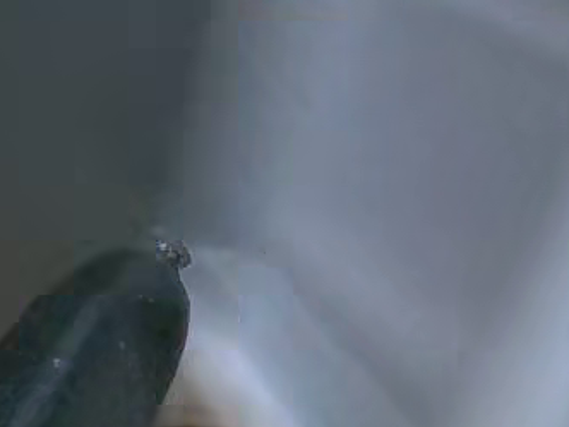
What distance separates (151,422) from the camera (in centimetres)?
9.0

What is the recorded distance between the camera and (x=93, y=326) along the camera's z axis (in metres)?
0.076

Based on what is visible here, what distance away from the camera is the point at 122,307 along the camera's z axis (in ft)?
0.269

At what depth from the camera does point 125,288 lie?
0.086m

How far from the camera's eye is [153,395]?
0.290ft

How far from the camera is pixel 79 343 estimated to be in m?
0.073

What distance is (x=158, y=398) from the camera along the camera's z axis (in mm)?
91

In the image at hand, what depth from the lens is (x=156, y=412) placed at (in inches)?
3.60
